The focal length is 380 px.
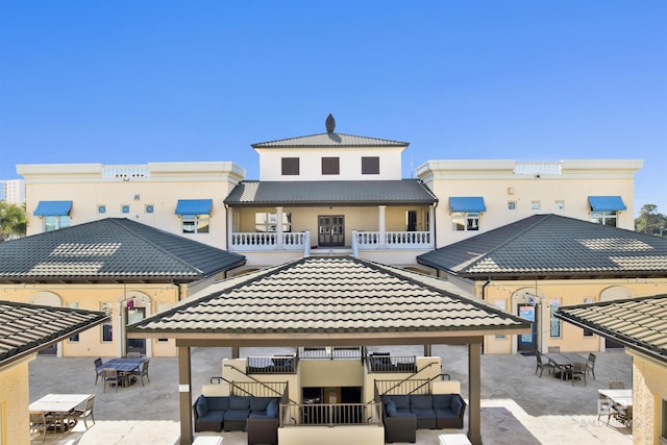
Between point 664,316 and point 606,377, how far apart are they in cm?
912

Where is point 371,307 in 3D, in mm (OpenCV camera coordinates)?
(842, 1892, 8484)

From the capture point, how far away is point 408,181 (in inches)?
963

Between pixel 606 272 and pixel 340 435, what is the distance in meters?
13.4

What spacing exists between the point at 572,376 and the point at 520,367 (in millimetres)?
1936

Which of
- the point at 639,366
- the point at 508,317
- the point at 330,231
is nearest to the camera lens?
the point at 639,366

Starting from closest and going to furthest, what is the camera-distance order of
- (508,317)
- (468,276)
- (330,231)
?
(508,317), (468,276), (330,231)

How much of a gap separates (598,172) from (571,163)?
1684 mm

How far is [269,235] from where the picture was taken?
21.9 metres

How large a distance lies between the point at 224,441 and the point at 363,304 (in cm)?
490

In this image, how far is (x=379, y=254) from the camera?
21.5 meters

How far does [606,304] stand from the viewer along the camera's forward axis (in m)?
7.82

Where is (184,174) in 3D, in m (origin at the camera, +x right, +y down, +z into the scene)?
(-8.40, -2.71, 21.69)

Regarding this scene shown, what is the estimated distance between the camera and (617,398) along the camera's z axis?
10.4m

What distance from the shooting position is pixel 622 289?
16500mm

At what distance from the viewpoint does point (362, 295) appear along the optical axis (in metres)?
9.02

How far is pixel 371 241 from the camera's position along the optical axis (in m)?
22.6

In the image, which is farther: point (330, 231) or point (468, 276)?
point (330, 231)

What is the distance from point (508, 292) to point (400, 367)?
765cm

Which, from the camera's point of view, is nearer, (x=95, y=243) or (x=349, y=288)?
(x=349, y=288)

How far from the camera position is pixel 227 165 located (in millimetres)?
21859

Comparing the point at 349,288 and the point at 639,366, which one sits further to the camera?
the point at 349,288

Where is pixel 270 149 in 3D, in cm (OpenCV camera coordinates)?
(-403, -466, 2450)
